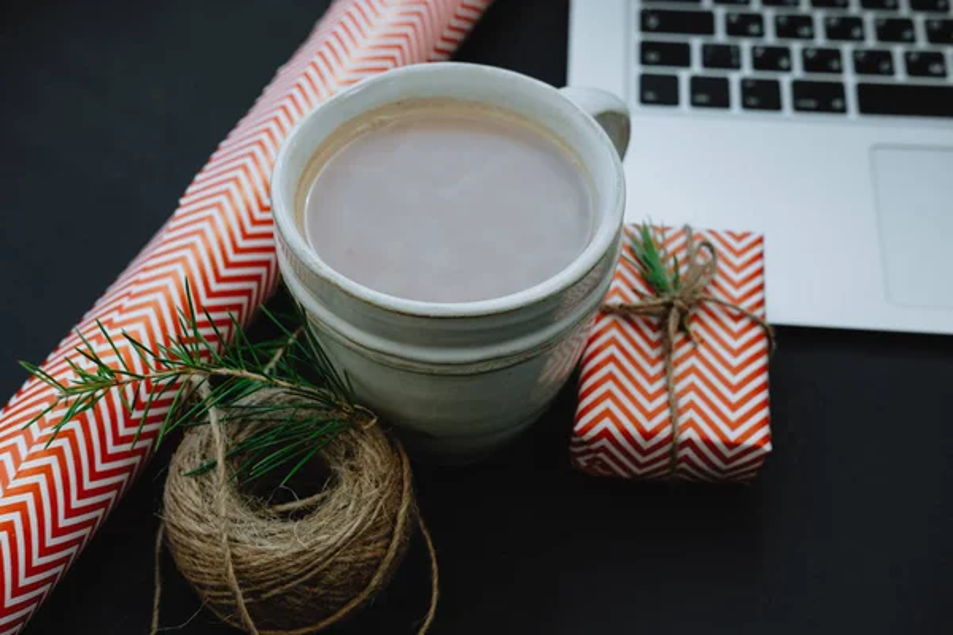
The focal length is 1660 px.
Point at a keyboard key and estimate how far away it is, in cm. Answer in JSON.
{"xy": [679, 23], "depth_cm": 66.7}
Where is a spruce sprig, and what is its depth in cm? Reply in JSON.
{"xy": [218, 388], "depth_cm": 53.9}
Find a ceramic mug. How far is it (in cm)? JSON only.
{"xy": [459, 342], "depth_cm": 49.0}
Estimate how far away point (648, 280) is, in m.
0.593
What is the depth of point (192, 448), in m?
0.540
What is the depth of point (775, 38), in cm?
66.2
